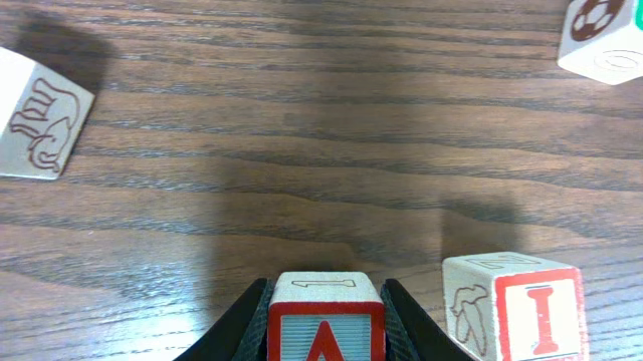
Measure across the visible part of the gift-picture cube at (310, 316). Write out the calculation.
Physical size ≈ 2.7 cm
Endpoints: (268, 316), (384, 316)
Apparent size = 384 - 268 = 116 px
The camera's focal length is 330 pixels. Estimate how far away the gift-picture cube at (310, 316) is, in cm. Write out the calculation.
Distance from the camera = focal length × physical size / apparent size = 330 × 2.7 / 116 = 7.7 cm
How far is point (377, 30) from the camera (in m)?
0.126
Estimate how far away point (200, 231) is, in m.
0.111
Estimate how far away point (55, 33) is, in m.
0.108
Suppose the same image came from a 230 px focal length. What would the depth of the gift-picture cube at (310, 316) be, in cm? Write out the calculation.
Distance from the camera = focal length × physical size / apparent size = 230 × 2.7 / 116 = 5.4 cm
